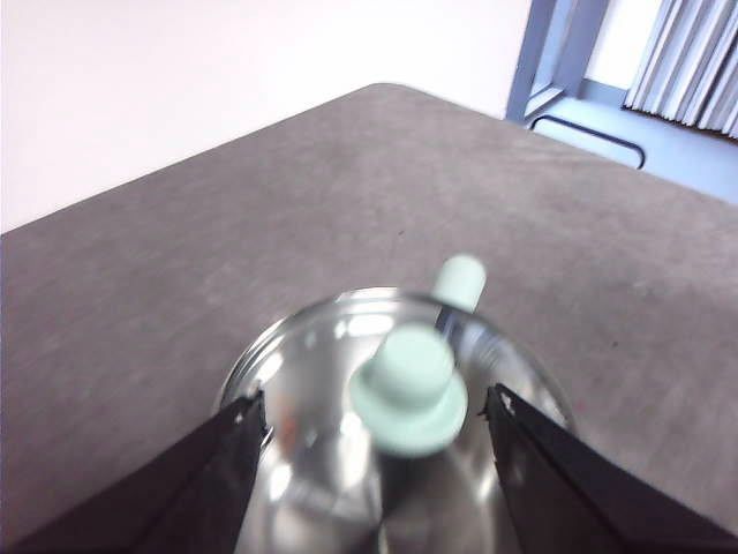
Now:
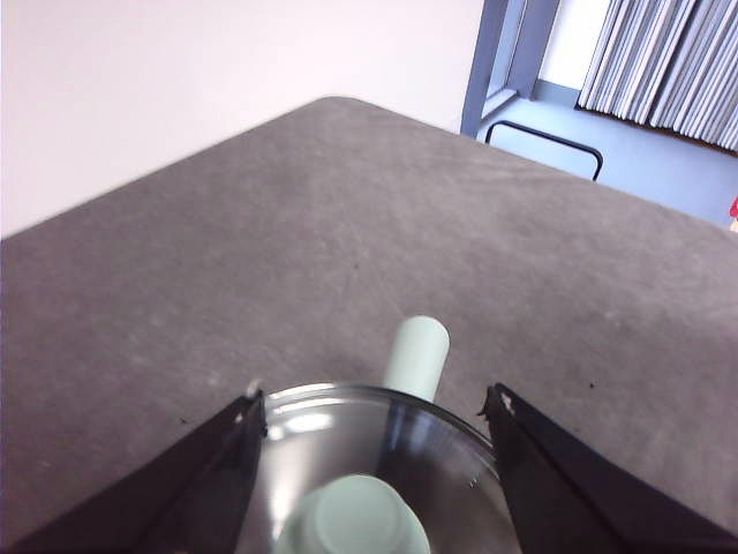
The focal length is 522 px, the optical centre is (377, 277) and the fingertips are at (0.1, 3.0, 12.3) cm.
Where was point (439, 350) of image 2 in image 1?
[478, 282]
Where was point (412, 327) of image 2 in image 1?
[454, 263]
